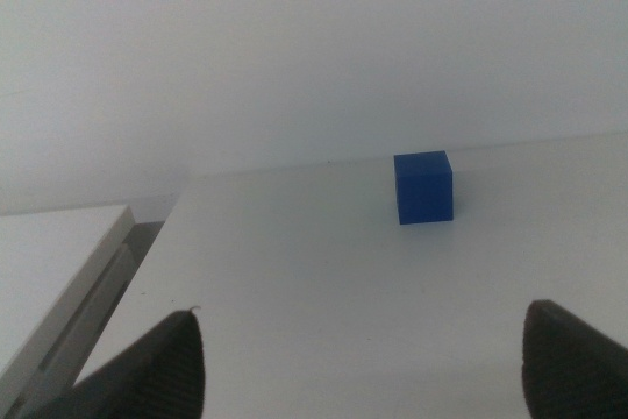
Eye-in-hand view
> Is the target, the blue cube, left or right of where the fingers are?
Right.
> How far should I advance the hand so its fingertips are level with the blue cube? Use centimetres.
37.1cm.
